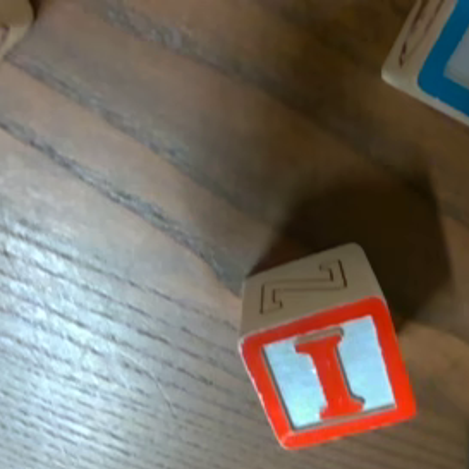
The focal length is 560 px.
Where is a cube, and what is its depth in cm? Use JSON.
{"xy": [318, 334], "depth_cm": 10.9}
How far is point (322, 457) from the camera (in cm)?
16.0
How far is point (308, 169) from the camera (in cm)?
12.5
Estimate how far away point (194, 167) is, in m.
0.126
